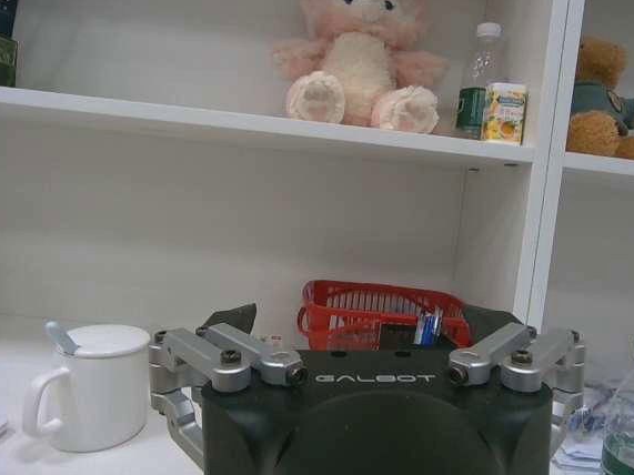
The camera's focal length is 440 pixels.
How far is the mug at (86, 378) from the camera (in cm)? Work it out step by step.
True size ≈ 12.1 cm
Opposite edges: (83, 451), (89, 325)
Size in the image = √((89 - 83)² + (451 - 325)²) = 126 px
Distance from the camera = focal length · true size / size in the image = 440 · 12.1 / 126 = 42.3 cm
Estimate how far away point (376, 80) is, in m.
0.593
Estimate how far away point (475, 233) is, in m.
0.675
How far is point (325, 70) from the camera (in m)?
0.598
